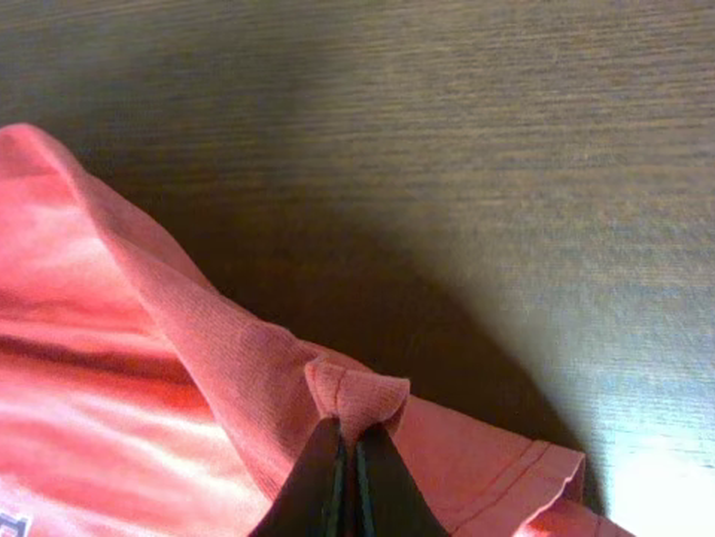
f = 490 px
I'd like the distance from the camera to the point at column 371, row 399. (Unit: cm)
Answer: Roughly 9.3 cm from the viewpoint.
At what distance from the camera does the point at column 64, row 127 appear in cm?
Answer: 26.7 cm, roughly.
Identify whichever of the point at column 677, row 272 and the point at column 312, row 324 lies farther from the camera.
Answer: I'd go with the point at column 312, row 324.
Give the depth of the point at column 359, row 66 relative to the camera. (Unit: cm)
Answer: Maybe 22.4 cm.
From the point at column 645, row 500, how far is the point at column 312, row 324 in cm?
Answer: Somewhere around 17.0 cm.
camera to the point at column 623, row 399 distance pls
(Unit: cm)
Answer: Looks like 21.2 cm.
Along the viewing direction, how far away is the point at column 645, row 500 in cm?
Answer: The point at column 645, row 500 sits about 21.4 cm away.
